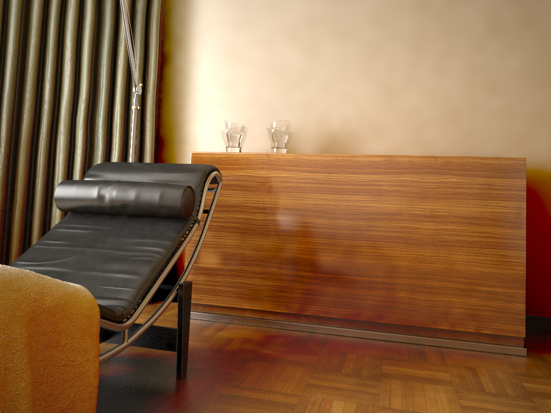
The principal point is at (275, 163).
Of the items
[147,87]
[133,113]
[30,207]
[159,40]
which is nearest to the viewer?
[133,113]

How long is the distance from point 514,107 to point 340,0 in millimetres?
1186

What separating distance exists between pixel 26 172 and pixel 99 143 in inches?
16.4

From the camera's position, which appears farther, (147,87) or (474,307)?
(147,87)

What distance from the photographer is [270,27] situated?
9.89 feet

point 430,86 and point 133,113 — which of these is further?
point 430,86

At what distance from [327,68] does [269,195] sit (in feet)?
3.06

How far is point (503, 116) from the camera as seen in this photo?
2635 millimetres

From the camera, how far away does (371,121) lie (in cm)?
281

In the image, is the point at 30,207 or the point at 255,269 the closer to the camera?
the point at 255,269

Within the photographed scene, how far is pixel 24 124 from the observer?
2601 millimetres

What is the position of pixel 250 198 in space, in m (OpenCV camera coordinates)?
(-0.13, 0.18, 2.50)

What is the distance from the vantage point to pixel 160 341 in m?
1.76

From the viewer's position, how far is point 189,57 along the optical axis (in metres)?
3.14

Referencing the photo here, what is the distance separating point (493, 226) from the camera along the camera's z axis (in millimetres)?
2200

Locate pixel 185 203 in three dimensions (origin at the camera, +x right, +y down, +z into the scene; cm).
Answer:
(-34, 15, 179)

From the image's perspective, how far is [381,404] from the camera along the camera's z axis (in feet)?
5.16

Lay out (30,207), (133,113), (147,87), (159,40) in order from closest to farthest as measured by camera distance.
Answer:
1. (133,113)
2. (30,207)
3. (147,87)
4. (159,40)

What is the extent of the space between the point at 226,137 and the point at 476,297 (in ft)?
4.93

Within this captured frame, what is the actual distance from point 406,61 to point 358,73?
284 millimetres

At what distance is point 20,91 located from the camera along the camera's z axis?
2.64m

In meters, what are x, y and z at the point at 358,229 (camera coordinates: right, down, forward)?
(0.41, 0.32, 2.35)

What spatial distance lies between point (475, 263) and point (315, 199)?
81cm
